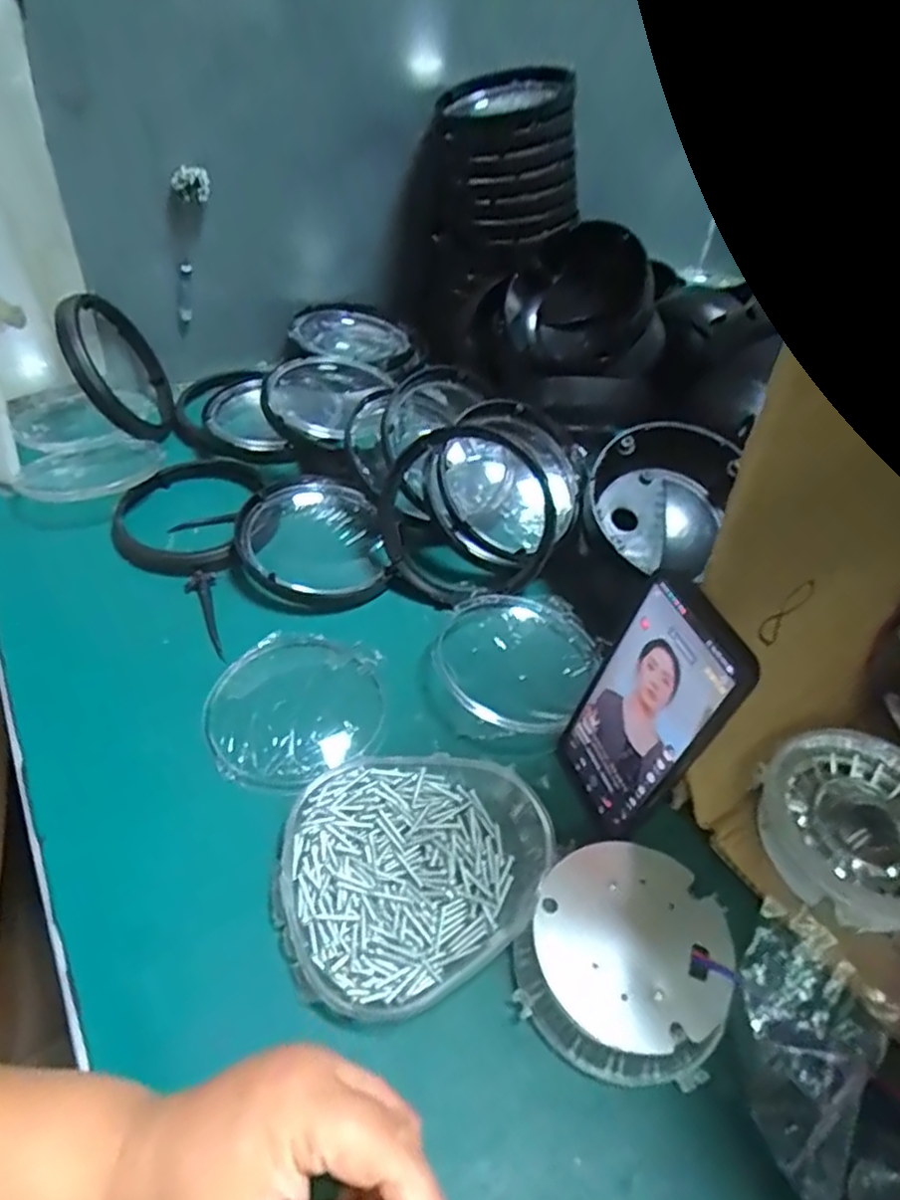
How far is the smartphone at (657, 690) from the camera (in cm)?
39.2
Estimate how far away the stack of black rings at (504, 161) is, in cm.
73.1
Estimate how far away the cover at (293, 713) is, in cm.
48.5
